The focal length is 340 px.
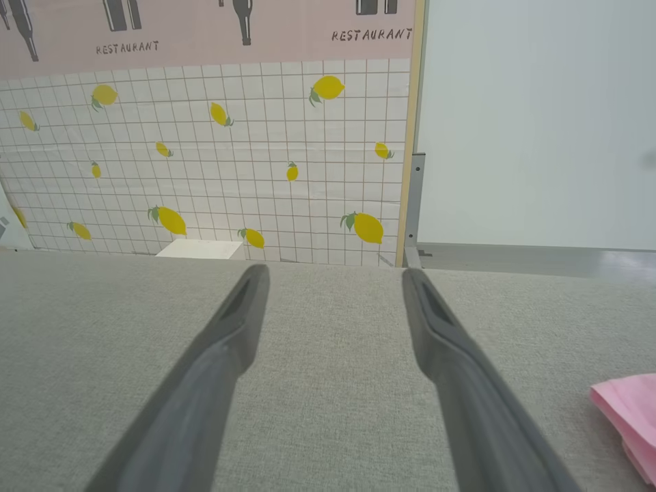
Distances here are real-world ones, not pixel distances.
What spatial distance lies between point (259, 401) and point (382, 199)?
69.7 cm

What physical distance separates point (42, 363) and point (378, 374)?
0.288 m

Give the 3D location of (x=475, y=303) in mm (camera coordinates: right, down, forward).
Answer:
(157, 61, 358)

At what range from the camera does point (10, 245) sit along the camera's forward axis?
1159mm

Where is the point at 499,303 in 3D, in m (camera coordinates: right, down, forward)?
(0.181, 0.061, 0.357)

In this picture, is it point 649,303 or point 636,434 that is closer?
point 636,434

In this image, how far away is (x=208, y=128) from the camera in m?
0.857

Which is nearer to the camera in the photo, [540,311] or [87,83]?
[540,311]

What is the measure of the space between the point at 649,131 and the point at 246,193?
107.6 cm

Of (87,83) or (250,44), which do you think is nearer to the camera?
(250,44)

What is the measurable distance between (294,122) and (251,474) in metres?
0.761

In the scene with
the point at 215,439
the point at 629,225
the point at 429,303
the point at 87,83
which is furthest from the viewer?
the point at 629,225

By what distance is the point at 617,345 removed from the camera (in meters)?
0.298

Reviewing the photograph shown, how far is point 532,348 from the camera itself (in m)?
0.294

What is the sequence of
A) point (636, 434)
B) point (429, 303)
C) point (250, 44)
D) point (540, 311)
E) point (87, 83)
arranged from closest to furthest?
point (429, 303)
point (636, 434)
point (540, 311)
point (250, 44)
point (87, 83)

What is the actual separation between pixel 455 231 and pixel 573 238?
0.347 metres

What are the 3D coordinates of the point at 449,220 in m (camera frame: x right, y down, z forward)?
(0.379, -0.078, 1.049)

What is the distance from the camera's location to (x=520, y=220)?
3.337ft

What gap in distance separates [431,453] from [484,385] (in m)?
0.180

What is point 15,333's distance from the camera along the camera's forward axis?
0.320m

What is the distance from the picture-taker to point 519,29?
0.803m

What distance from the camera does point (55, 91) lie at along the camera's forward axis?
34.15 inches

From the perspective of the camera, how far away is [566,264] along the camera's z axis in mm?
1055
